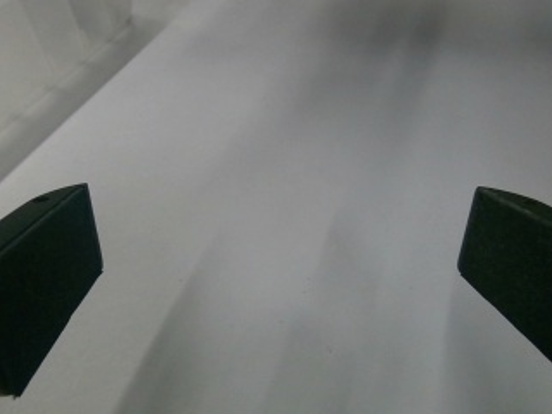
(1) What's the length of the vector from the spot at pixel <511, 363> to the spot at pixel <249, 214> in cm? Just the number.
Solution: 10.1
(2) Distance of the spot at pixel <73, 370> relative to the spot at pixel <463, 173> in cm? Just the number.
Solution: 17.1
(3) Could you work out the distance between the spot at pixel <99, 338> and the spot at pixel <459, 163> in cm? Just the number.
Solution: 16.4
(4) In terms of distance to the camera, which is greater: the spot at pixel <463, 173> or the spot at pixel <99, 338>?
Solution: spot at pixel <463, 173>
